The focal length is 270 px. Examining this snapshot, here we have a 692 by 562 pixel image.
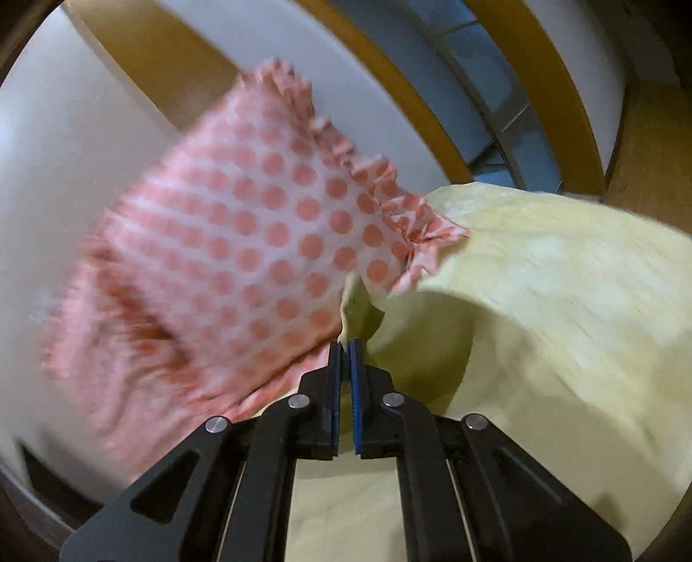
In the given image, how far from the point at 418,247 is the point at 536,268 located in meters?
0.154

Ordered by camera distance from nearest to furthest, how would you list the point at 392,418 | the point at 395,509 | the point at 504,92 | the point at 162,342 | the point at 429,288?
the point at 392,418, the point at 395,509, the point at 429,288, the point at 162,342, the point at 504,92

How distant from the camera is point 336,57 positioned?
1.290 ft

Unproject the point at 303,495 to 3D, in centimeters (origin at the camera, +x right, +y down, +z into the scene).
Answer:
(-3.7, 18.4, 17.4)

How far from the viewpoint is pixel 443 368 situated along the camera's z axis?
0.178 m

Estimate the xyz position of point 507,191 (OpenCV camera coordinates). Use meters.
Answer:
(0.204, -0.116, 0.275)

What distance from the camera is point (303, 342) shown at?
321 mm

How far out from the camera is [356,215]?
300mm

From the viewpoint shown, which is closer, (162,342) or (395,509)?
(395,509)

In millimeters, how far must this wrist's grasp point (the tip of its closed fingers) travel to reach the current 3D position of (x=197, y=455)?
87

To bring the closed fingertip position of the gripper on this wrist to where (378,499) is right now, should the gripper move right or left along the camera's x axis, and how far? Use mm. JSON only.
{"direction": "right", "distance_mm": 21}

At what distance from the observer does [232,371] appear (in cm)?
33.4

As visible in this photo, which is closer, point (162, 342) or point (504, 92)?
point (162, 342)

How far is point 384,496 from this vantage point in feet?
0.445

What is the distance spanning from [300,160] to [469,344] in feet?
0.881

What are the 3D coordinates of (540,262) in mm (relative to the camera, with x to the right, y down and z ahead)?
(165, -17, 180)

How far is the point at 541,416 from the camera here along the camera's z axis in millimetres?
106

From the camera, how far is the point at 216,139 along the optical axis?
0.951 ft

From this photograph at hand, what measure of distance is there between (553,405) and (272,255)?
0.292m

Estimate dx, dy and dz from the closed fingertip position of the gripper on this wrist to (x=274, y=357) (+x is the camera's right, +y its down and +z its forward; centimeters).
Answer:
(-9.3, 5.9, 19.6)

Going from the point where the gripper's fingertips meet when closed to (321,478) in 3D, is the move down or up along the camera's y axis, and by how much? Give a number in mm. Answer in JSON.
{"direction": "down", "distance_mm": 129}

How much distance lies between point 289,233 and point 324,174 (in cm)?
8.3

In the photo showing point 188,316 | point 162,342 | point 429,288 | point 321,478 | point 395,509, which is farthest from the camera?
point 162,342

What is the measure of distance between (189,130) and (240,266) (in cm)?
31.5

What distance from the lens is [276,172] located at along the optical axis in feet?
0.949

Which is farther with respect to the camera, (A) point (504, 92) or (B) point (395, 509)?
(A) point (504, 92)

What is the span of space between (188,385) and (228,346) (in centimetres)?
17.1
